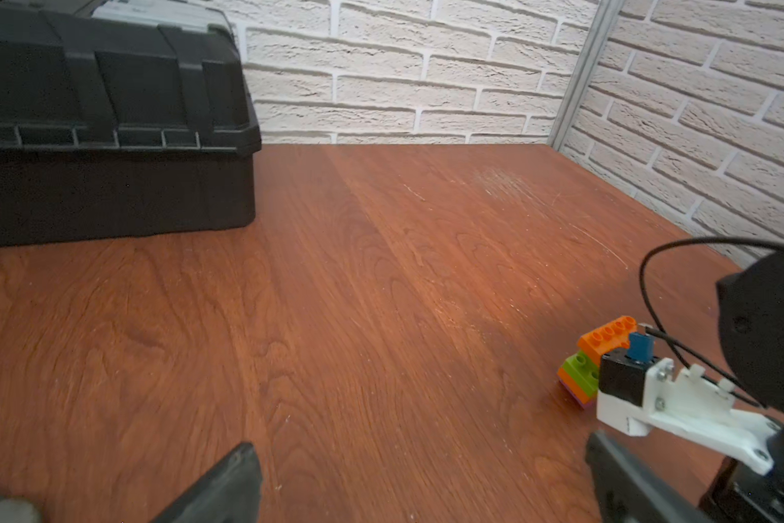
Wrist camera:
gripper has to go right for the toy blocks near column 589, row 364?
yes
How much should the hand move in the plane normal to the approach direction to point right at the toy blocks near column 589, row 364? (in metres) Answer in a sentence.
It's 0.136 m right and 0.119 m down in the gripper's frame.
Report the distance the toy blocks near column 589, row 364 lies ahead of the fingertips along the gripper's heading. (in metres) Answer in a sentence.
The fingertips would draw level with the toy blocks near column 589, row 364 after a forward move of 0.157 m.
